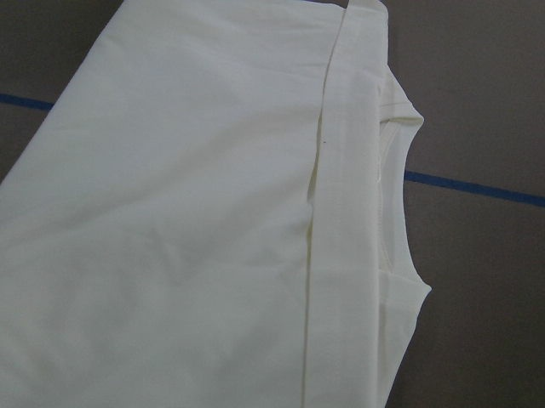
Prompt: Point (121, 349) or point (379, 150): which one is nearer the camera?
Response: point (121, 349)

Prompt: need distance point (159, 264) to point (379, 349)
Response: around 151 millimeters

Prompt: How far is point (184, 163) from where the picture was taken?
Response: around 311 millimeters

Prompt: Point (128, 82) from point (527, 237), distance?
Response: around 357 millimeters

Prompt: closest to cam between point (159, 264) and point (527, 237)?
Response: point (159, 264)

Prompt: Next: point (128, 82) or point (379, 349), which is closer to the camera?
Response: point (379, 349)

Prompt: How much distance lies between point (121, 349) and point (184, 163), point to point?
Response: around 143 millimeters

